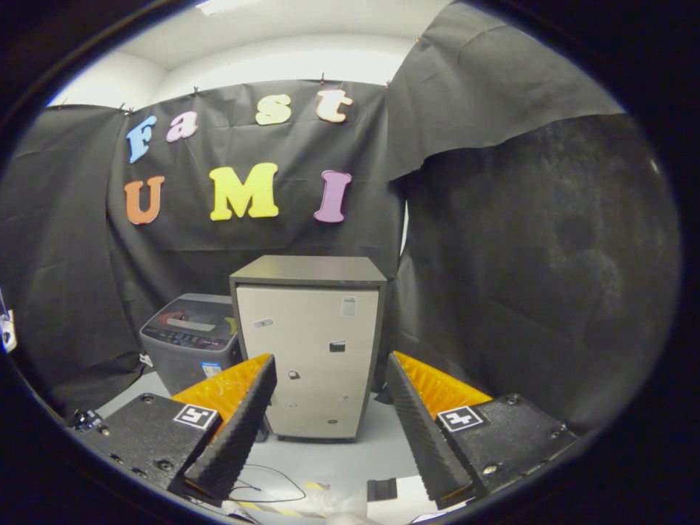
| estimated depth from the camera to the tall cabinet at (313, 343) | 0.577m |
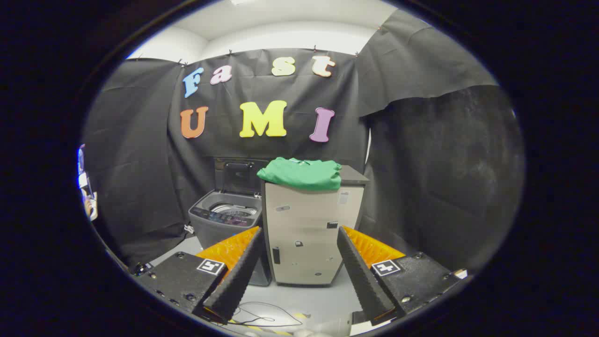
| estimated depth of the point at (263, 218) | 0.539m |
